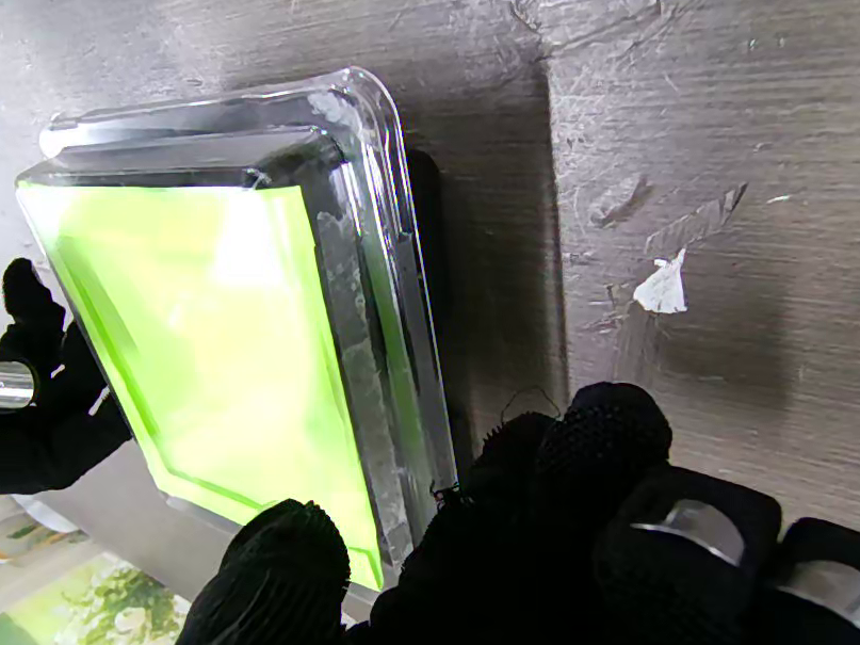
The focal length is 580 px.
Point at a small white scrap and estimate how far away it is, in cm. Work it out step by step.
Pixel: (660, 293)
Edges: (659, 259), (659, 312)
Size in the image = 312 - 259 = 53 px
Physical size ≈ 1.3 cm
Distance = focal length · physical size / size in the image = 580 · 1.3 / 53 = 14.2 cm
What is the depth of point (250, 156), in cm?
12.9
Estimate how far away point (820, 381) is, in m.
0.131
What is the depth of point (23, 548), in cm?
73.5
